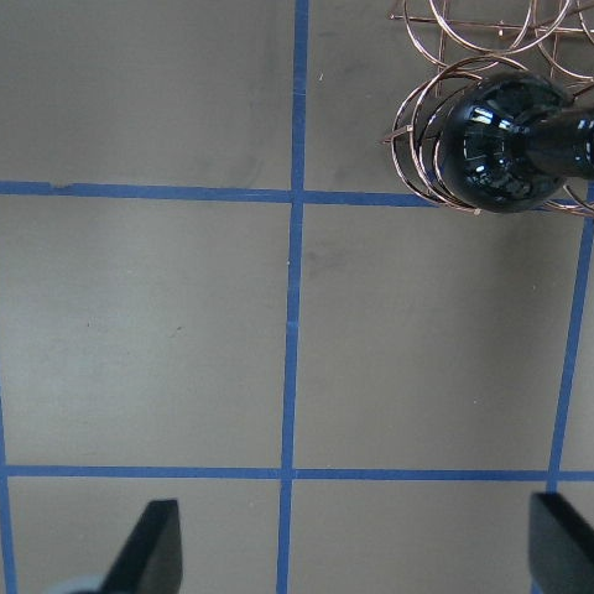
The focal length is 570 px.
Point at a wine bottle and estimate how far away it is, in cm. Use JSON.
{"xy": [516, 136], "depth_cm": 26.5}
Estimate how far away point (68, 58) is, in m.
0.42
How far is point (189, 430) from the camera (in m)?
0.49
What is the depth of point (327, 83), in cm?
43.1
